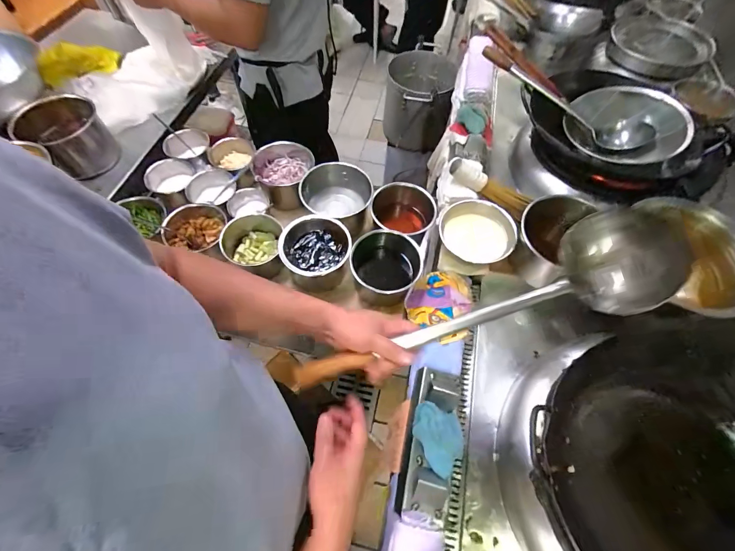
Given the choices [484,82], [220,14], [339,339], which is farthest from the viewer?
[484,82]

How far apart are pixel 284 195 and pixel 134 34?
854 mm

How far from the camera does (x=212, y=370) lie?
0.240 metres

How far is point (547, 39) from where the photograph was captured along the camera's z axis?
128.9 centimetres

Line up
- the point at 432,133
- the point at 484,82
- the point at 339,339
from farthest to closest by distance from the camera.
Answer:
the point at 432,133 > the point at 484,82 > the point at 339,339

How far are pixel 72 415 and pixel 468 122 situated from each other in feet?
3.597

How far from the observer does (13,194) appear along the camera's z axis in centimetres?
16.6

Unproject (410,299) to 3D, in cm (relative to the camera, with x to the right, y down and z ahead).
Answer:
(10.0, 5.6, 78.1)

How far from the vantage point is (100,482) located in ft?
0.571

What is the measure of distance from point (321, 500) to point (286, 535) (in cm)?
4.7

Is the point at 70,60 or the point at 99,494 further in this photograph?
the point at 70,60

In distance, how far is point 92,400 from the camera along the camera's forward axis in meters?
0.172

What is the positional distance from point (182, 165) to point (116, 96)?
0.247m

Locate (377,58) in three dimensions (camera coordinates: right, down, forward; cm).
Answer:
(6.8, -155.4, 239.1)

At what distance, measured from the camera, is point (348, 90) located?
244.3 cm

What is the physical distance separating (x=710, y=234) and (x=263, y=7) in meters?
1.023

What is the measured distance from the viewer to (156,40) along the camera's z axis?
0.889m

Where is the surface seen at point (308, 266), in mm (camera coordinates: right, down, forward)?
(-131, -20, 745)

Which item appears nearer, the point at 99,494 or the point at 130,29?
the point at 99,494

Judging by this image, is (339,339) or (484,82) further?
(484,82)

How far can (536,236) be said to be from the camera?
0.884m

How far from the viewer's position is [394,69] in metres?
1.522

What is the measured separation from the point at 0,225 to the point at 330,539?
15.32 inches
